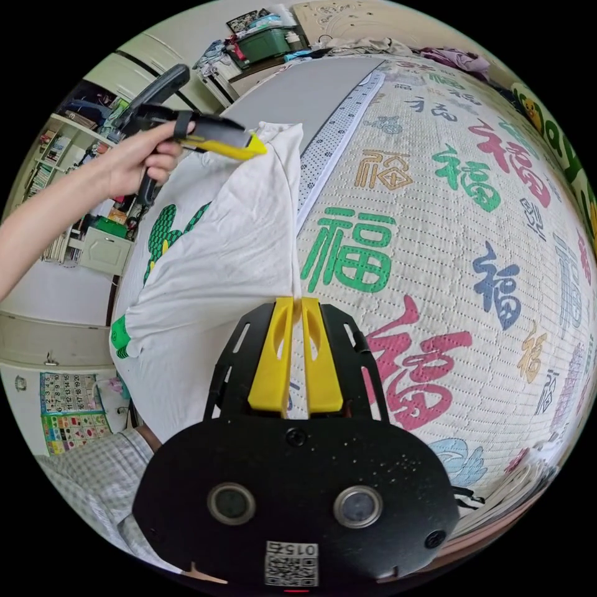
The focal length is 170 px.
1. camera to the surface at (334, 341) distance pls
3.3 inches
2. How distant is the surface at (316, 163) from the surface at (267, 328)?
8.2 inches
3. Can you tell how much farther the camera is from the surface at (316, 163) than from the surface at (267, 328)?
3.4 inches
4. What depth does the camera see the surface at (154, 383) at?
8.9 inches
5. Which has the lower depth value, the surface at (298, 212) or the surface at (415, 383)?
The surface at (415, 383)
